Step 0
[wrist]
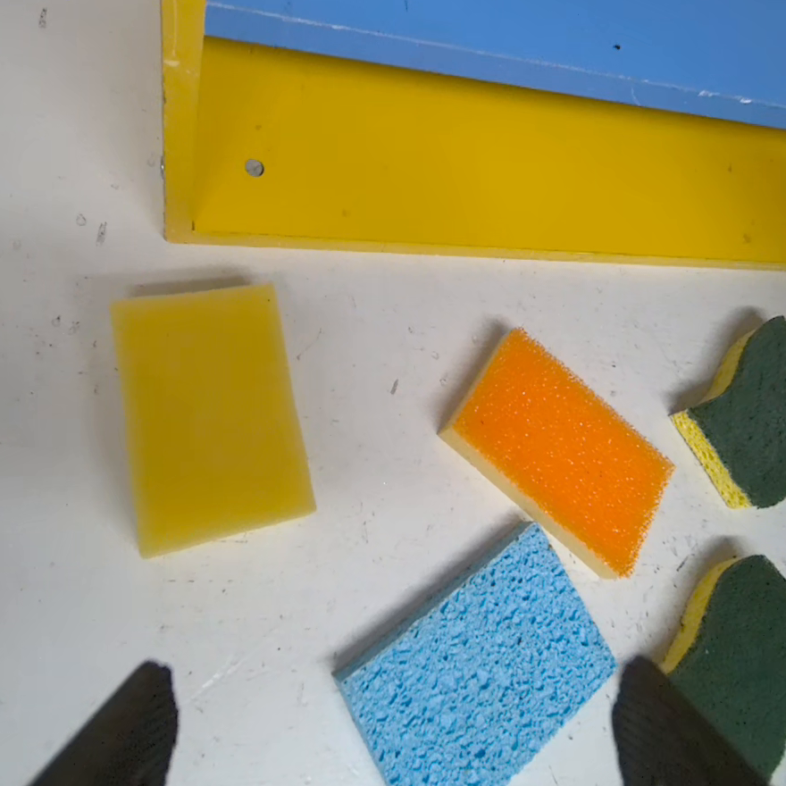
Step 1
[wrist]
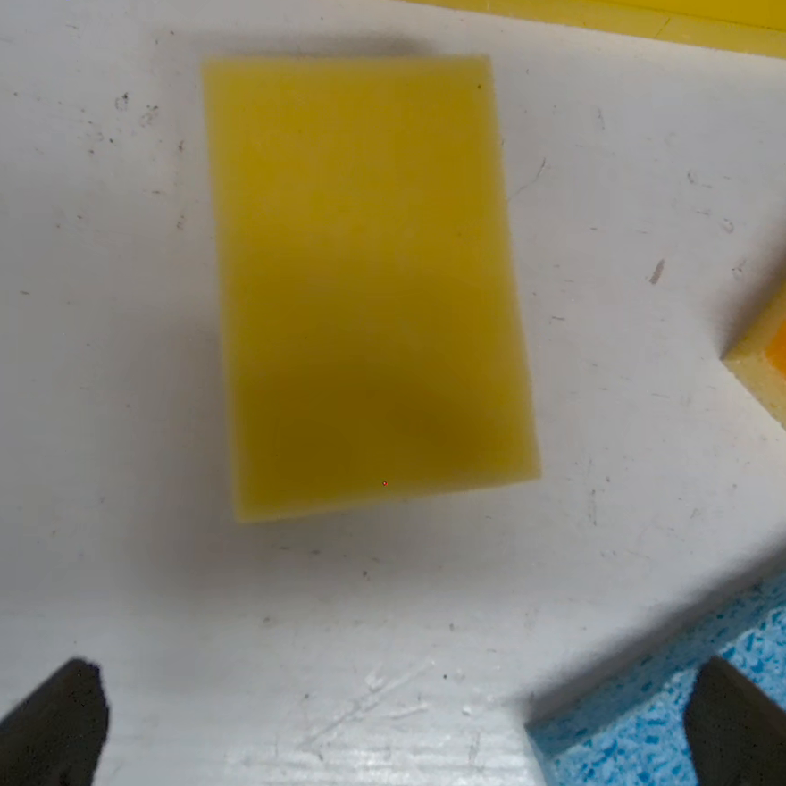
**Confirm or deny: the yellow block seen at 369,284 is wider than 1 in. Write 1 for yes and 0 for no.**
1

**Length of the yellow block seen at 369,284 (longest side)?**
End to end, the yellow block seen at 369,284 spans about 3.8 in.

